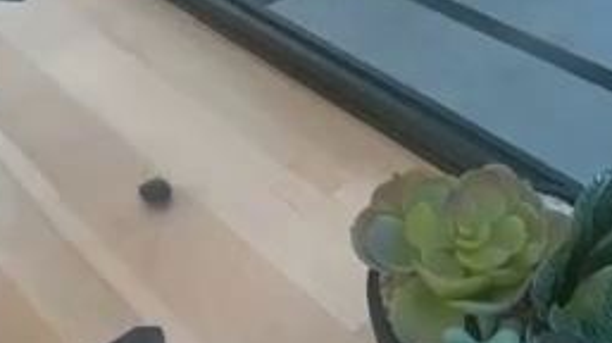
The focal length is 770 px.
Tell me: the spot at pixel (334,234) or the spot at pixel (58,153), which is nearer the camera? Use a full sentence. When the spot at pixel (334,234) and the spot at pixel (58,153) are compared by distance to the camera, the closer is the spot at pixel (334,234).
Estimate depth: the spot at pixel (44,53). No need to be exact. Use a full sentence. The range from the camera to the spot at pixel (44,53) is 19 inches.
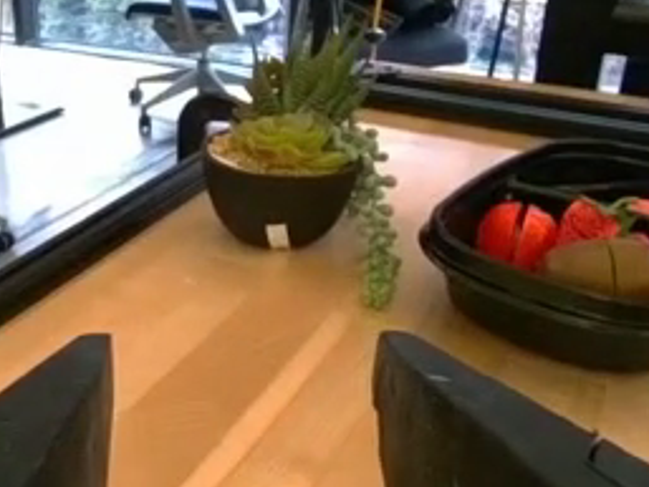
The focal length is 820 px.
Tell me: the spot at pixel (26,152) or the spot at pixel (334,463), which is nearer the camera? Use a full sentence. When the spot at pixel (26,152) and the spot at pixel (334,463) are compared by distance to the camera, the closer is the spot at pixel (334,463).
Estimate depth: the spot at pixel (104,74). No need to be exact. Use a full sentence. The range from the camera to the spot at pixel (104,74) is 138 inches.
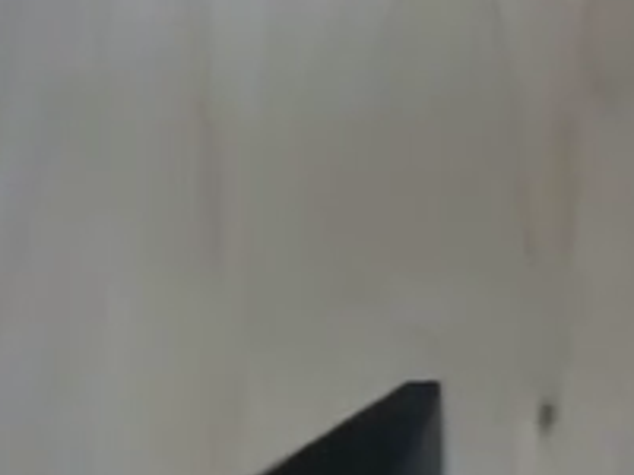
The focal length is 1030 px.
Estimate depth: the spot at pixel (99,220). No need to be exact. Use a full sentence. The range from the camera to the spot at pixel (99,220) is 6 inches.
